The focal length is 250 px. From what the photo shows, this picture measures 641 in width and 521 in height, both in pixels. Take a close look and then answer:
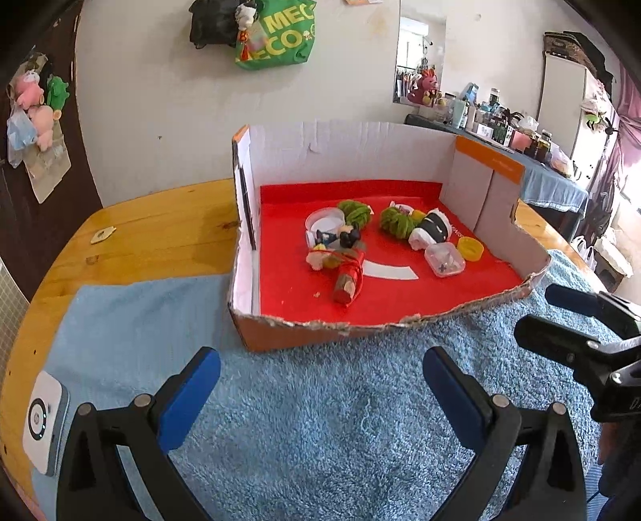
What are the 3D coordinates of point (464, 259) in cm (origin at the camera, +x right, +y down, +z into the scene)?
(15.1, -2.0, 22.7)

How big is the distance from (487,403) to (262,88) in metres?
1.301

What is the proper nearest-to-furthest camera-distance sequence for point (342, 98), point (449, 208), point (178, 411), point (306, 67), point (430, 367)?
point (178, 411) → point (430, 367) → point (449, 208) → point (306, 67) → point (342, 98)

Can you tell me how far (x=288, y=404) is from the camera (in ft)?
0.441

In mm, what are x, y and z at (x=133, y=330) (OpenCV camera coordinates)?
(-161, 44, 162)

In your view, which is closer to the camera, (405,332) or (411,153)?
(405,332)

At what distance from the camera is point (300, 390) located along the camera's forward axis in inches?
5.54

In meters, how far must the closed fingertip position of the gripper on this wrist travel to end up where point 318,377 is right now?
0.034

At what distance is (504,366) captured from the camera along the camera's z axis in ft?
0.474

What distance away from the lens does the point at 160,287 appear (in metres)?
0.197

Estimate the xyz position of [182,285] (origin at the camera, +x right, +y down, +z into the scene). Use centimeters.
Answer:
(-12.8, 0.7, 20.1)

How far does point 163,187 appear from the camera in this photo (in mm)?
1101

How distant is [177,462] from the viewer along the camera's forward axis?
9.8 cm

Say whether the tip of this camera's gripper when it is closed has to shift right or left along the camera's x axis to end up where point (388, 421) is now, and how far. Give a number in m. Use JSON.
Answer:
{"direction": "right", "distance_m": 0.040}

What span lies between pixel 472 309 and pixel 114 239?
43.4 centimetres

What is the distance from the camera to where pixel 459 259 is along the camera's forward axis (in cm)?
20.9

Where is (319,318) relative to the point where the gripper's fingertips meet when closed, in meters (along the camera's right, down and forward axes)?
(-0.001, -0.007, 0.041)

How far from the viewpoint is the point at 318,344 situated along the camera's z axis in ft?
0.540

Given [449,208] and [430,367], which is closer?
[430,367]

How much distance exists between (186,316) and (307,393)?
0.115m

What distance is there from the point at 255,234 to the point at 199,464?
0.213 meters

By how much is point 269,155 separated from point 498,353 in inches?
11.99

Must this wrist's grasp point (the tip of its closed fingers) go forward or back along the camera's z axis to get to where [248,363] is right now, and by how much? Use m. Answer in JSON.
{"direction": "forward", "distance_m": 0.023}

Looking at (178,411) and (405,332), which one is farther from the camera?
(405,332)

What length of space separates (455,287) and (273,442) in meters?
0.188

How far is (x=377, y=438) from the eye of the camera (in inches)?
4.69

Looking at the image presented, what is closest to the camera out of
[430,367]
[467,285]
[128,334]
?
[430,367]
